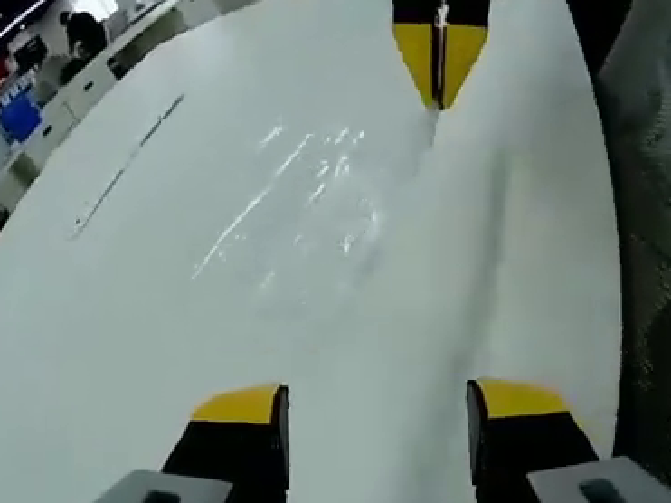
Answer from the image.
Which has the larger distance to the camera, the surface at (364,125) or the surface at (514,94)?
surface at (364,125)
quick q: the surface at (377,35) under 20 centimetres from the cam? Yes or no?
No
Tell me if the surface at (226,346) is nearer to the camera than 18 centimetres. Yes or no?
No
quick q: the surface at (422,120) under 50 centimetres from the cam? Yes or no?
Yes
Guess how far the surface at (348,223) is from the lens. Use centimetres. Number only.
26.6
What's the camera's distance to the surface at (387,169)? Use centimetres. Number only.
28.1
